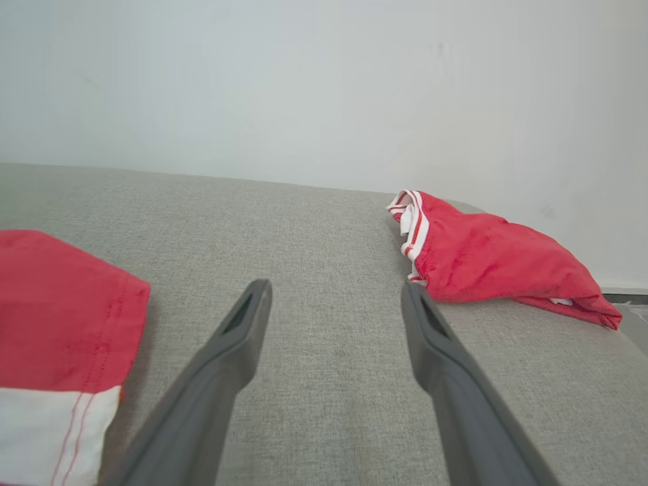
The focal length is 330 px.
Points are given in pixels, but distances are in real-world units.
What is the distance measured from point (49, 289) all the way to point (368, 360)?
0.178 m

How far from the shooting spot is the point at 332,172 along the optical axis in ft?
2.023

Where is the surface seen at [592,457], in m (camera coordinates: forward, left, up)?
(0.179, -0.155, -0.124)

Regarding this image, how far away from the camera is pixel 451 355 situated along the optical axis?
0.246 ft

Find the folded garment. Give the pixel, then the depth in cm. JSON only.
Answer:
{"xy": [489, 259], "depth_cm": 27.0}

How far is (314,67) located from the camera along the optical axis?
0.522m

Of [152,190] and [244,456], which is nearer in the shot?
[244,456]

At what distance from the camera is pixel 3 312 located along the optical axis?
0.154 metres

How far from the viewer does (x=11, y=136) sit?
1.782 ft

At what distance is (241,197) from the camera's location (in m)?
0.372

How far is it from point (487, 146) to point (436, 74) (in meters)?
0.173

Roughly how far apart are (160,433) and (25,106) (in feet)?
2.230

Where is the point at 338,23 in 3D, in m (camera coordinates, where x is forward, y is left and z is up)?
(0.492, -0.022, 0.329)

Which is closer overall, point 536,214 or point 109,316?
point 109,316

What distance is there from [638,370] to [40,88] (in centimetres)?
80.3

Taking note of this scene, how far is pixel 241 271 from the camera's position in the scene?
258mm

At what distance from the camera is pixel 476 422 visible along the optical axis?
0.062 m

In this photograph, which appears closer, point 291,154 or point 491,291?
point 491,291
